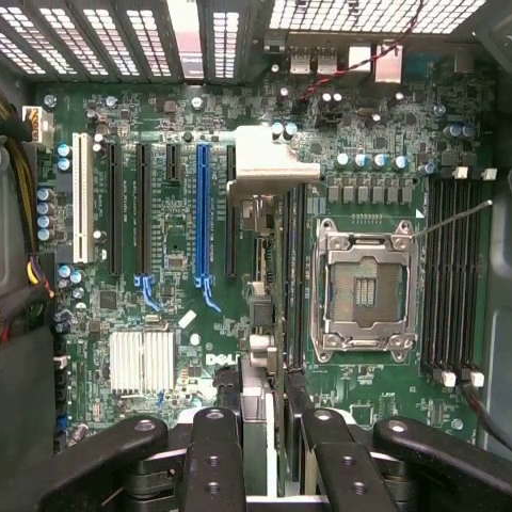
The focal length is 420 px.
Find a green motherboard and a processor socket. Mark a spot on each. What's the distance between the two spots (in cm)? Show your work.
Green motherboard: pixel (124, 299), depth ~ 29.3 cm
Processor socket: pixel (363, 287), depth ~ 29.6 cm
Offset in the image plane ~ 16.8 cm
Depth offset = 29.6 - 29.3 = 0.3 cm
Distance = sqrt(offset in the image plane**2 + depth offset**2) = sqrt(16.8**2 + 0.3**2) = 16.8 cm
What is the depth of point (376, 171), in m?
0.292
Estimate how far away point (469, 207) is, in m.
0.295
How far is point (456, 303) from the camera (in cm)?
29.9
